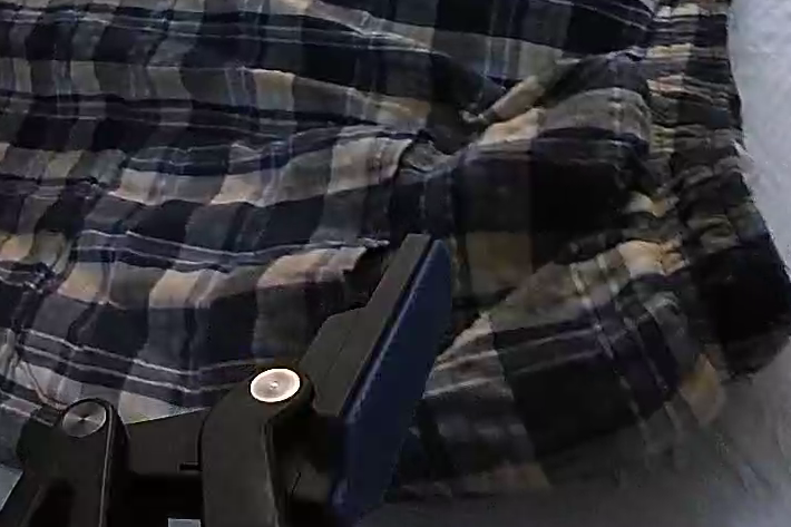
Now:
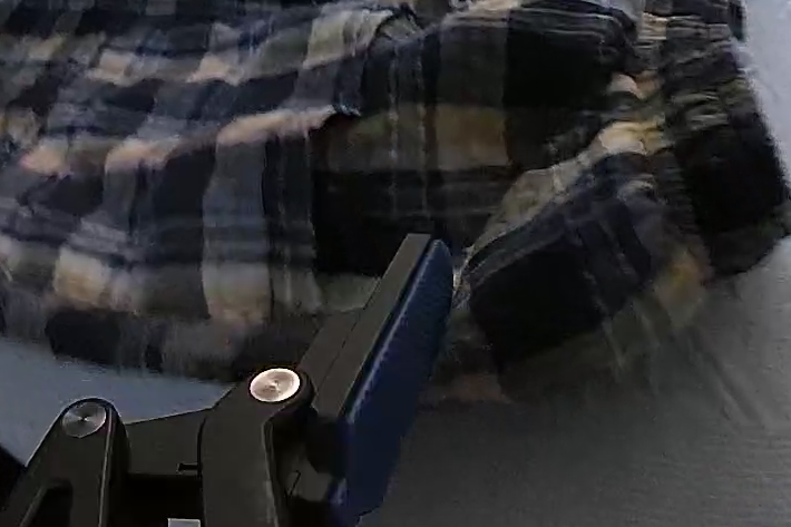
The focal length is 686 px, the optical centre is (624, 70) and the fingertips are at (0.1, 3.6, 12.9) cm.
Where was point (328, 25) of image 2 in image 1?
[349, 151]
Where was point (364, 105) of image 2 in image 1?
[393, 234]
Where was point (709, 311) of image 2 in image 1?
[729, 405]
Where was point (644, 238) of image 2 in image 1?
[673, 349]
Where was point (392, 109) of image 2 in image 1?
[420, 240]
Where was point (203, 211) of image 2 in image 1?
[254, 351]
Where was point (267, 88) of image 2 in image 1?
[295, 214]
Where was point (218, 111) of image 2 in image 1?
[251, 241]
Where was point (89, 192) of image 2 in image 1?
[134, 324]
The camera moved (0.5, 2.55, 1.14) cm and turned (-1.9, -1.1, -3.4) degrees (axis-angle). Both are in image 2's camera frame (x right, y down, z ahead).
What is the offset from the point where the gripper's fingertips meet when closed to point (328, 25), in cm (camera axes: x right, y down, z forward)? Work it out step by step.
Same point in image 1: (349, 151)
Lens distortion: too large to triangulate
Estimated depth: about 17.7 cm
Right of the camera: about -8.2 cm
Down from the camera: about -1.3 cm
Offset = (right, down, depth) - fingertips = (-8.2, -1.3, 17.7) - (0.1, 3.6, 12.9) = (-8.3, -4.9, 4.8) cm
Between the fingers? no
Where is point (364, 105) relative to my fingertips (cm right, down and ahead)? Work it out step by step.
Same point in image 1: (393, 234)
Lens distortion: too large to triangulate
Estimated depth: about 15.7 cm
Right of the camera: about -6.3 cm
Down from the camera: about 0.8 cm
Offset = (right, down, depth) - fingertips = (-6.3, 0.8, 15.7) - (0.1, 3.6, 12.9) = (-6.4, -2.8, 2.8) cm
Between the fingers? no
